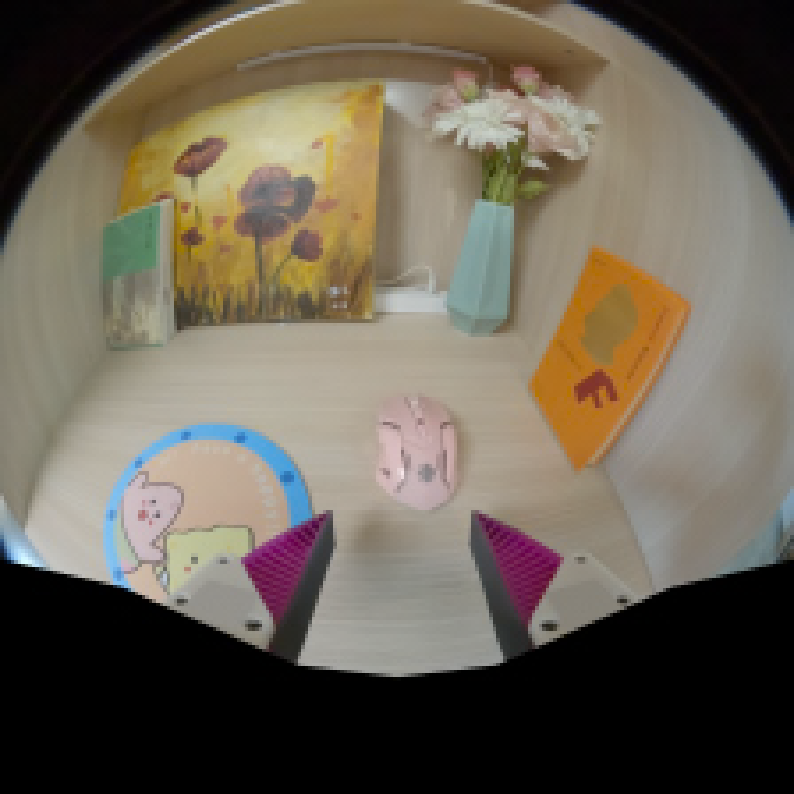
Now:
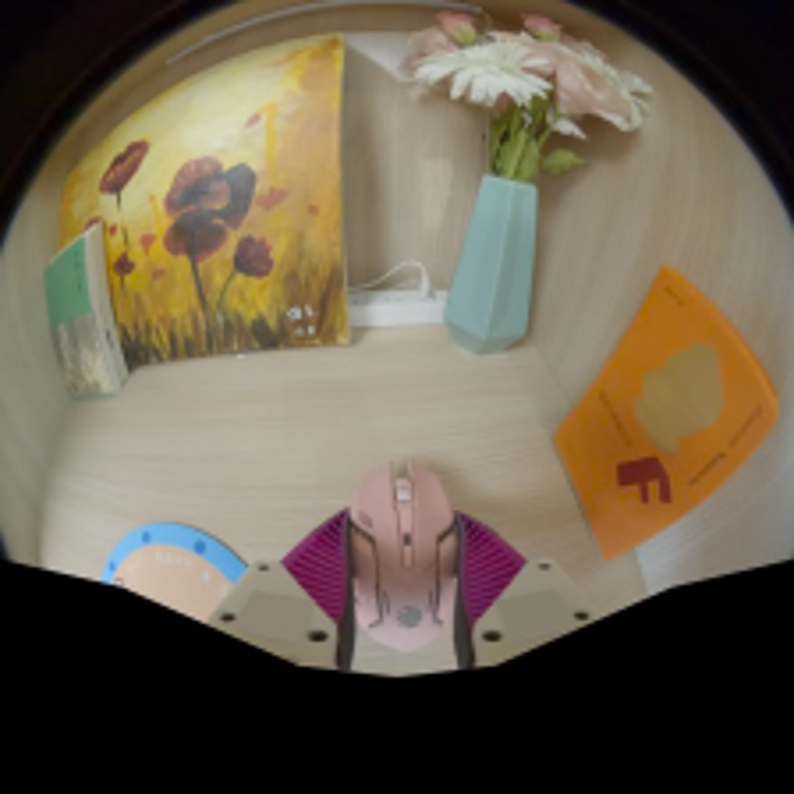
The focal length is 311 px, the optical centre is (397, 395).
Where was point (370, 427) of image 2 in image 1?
[387, 369]
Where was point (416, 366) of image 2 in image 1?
[423, 338]
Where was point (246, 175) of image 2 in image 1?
[308, 184]
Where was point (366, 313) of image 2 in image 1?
[385, 301]
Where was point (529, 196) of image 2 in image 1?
[508, 214]
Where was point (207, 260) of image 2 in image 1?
[270, 243]
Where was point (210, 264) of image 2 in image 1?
[272, 246]
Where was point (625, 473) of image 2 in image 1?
[580, 390]
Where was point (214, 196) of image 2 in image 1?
[282, 196]
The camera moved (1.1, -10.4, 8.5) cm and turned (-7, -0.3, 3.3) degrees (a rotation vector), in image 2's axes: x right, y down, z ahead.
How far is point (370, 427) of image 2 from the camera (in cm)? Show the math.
In image 1: (387, 369)
Lens distortion: small
With the camera's turn undone = (387, 369) rotated by (7, 0.3, -3.3) degrees = (386, 331)
Shift in y = 331 - 427 = -96 px
Pixels from centre = 331 - 395 = -64 px
Depth = (focal length × move down - pixels from centre × move ahead) / shift = (311 × (-10.4) - (-64) × 8.5) / (-96) = (-3234.4 - (-544)) / (-96) = -2690.4 / (-96) = 28.0 cm
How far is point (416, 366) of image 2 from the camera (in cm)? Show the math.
In image 1: (423, 338)
Lens distortion: small
With the camera's turn undone = (423, 338) rotated by (7, 0.3, -3.3) degrees = (421, 296)
Shift in y = 296 - 366 = -70 px
Pixels from centre = 296 - 395 = -99 px
Depth = (focal length × move down - pixels from centre × move ahead) / shift = (311 × (-10.4) - (-99) × 8.5) / (-70) = (-3234.4 - (-841.5)) / (-70) = -2392.9 / (-70) = 34.2 cm
